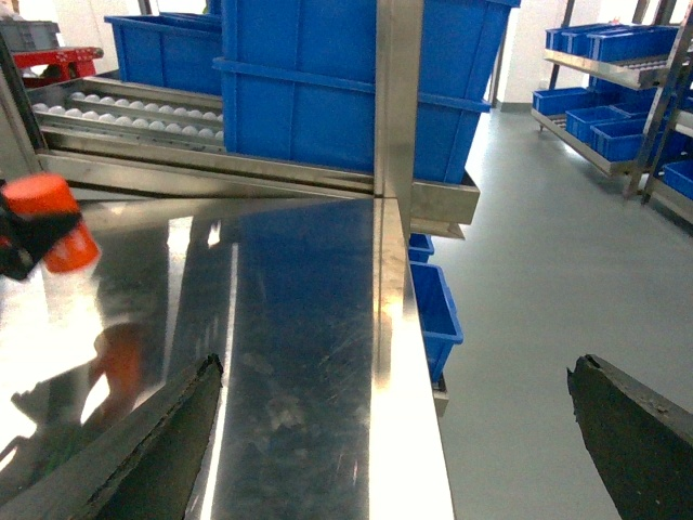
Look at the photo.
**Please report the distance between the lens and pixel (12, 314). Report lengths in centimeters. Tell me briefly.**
Maybe 45.1 cm.

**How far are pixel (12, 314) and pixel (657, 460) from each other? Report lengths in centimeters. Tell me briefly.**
Roughly 56.2 cm in a straight line.

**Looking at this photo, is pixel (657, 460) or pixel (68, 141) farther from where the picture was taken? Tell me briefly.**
Pixel (68, 141), I'd say.

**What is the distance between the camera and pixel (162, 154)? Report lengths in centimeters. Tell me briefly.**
Around 75.9 cm.

